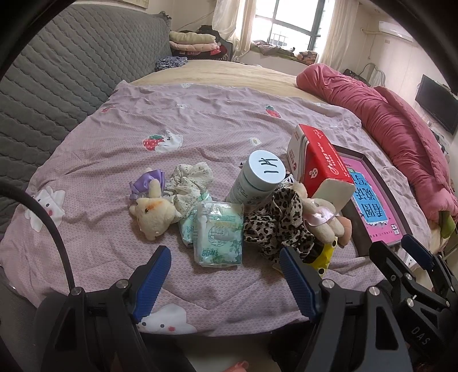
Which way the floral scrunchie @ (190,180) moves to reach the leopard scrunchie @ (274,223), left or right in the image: right.
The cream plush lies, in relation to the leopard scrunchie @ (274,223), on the left side of it in the image.
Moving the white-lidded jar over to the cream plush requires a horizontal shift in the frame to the left.
